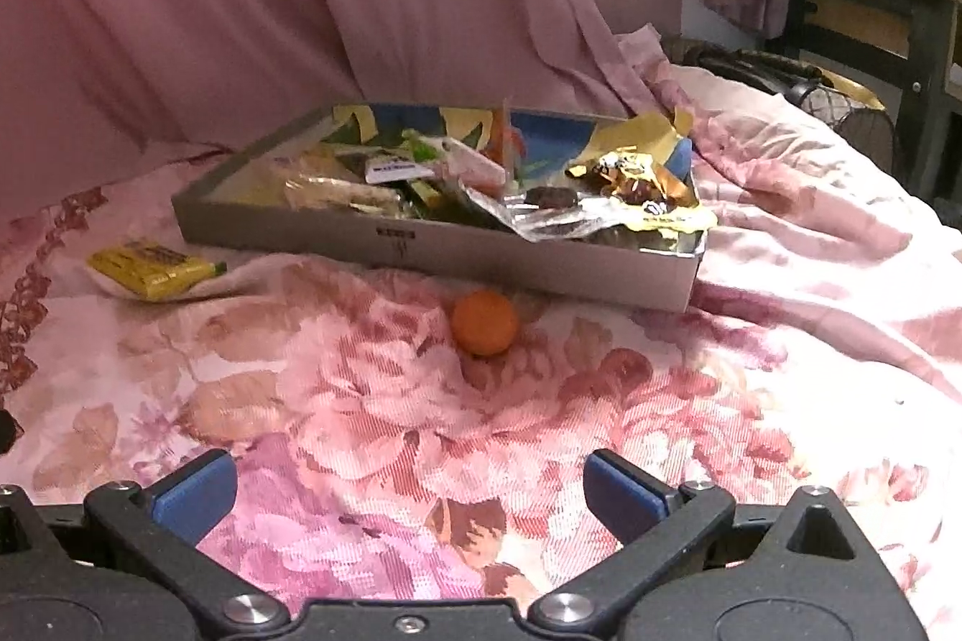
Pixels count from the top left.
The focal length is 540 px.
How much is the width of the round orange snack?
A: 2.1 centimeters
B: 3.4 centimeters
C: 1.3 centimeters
B
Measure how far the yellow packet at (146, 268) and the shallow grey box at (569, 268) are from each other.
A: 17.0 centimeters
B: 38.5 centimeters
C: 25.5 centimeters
C
